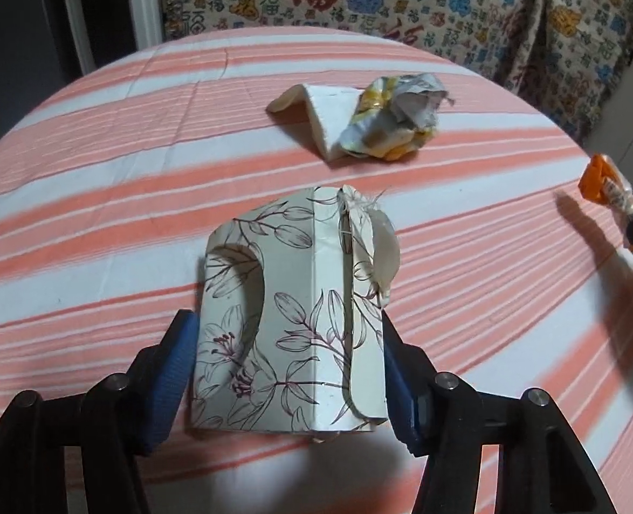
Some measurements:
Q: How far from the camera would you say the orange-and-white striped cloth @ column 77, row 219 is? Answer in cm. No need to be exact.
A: 14cm.
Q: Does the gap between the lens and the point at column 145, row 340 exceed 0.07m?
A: yep
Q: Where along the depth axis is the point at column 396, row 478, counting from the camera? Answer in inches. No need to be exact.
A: Depth: 4in.
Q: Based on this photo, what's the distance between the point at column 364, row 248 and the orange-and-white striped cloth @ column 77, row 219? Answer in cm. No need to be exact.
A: 15cm
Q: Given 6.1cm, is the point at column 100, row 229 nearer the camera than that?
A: nope
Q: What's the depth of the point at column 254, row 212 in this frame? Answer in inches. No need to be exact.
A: About 5in from the camera.
